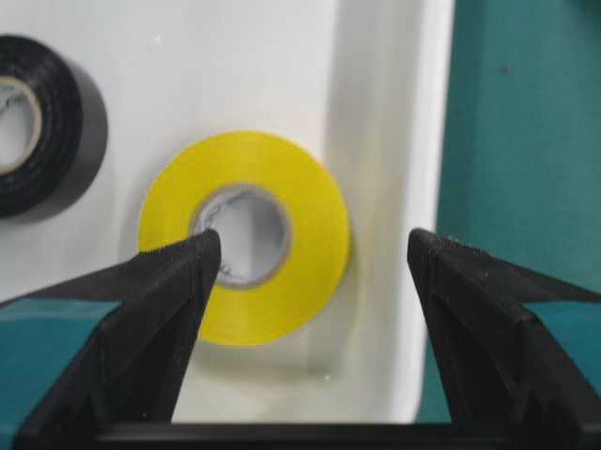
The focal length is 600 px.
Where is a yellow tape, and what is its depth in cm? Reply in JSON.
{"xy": [282, 281], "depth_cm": 20.2}
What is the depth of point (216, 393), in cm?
22.1
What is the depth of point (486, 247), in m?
0.211
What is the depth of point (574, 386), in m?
0.085
